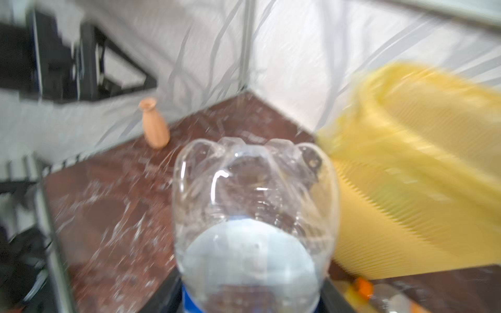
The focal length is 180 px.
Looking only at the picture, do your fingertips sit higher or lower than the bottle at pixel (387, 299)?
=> higher
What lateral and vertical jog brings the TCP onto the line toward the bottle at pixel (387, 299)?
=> 25.1 cm to the right; 25.4 cm down
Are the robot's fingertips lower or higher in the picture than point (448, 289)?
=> higher
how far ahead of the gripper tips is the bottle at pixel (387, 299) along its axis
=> 10.5 cm
